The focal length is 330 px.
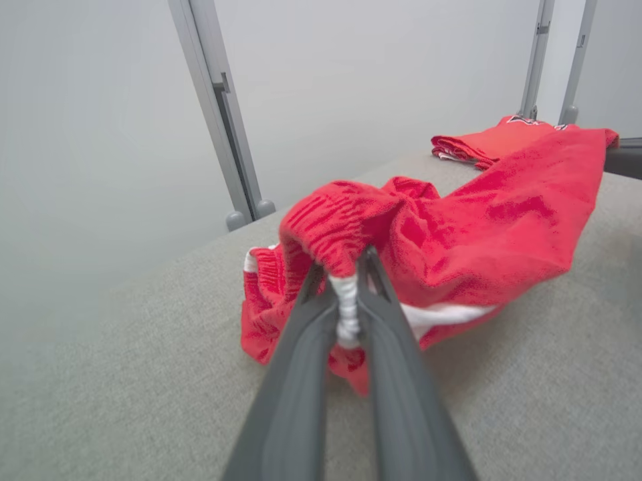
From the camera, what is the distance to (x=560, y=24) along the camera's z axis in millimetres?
926

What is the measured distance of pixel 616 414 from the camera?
0.176 m

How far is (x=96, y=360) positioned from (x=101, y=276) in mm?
420

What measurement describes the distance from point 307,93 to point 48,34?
410mm

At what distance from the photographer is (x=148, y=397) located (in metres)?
0.234

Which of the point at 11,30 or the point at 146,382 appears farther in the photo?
the point at 11,30

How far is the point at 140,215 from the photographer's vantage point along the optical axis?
619 millimetres

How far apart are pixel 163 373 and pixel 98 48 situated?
49.1cm

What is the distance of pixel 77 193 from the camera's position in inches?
21.89

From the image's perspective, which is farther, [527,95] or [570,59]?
[527,95]

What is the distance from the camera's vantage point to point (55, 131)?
1.660 ft

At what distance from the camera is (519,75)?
999 millimetres

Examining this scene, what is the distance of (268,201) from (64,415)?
21.47 inches

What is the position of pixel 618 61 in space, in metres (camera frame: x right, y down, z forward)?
(0.889, -0.539, 0.853)

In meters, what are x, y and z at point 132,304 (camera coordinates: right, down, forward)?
(-0.178, 0.062, 0.331)

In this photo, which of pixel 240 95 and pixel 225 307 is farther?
pixel 240 95

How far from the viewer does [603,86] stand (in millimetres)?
915
